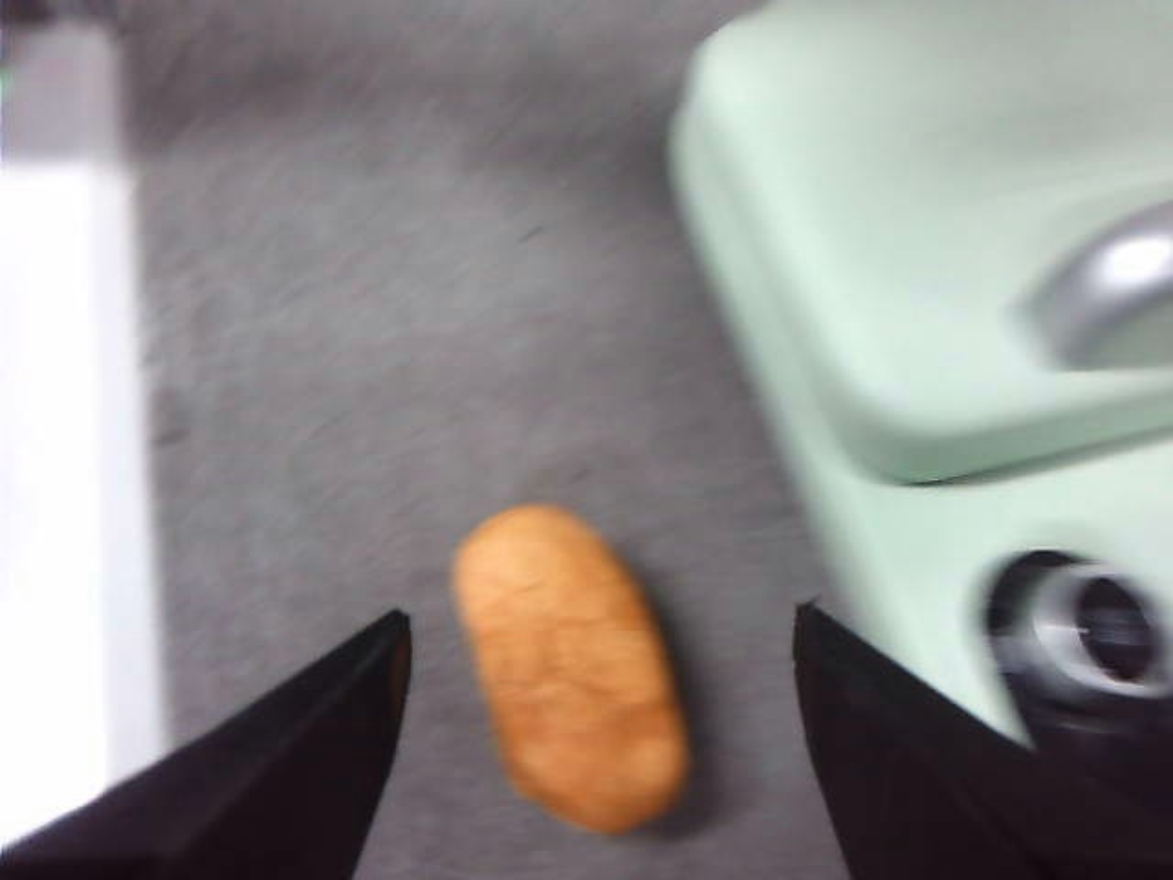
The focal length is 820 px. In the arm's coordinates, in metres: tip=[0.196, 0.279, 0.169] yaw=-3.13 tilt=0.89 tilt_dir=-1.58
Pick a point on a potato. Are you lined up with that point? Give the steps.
Potato: at (569, 646)
Where the gripper would land if lowered straight down: (589, 750)
Gap right in the image ≈ -0.007 m
Gap up in the image ≈ 0.026 m
Image right, in the arm's axes = (cos(yaw), sin(yaw)) = (cos(-3.13), sin(-3.13)) = (-1.000, -0.012)
Image up, in the arm's axes = (-sin(yaw), cos(yaw)) = (0.012, -1.000)
Move = gap right · image right + gap up · image up = -0.007 · (-1.000, -0.012) + 0.026 · (0.012, -1.000) = (0.007, -0.026) m
New position = tip + move = (0.196, 0.279) + (0.007, -0.026) = (0.203, 0.253) m
Length of the move = √(0.007² + (-0.026)²) = 0.027 m
Lined up (within 0.02 m)? 0.027 ≥ 0.02, so no
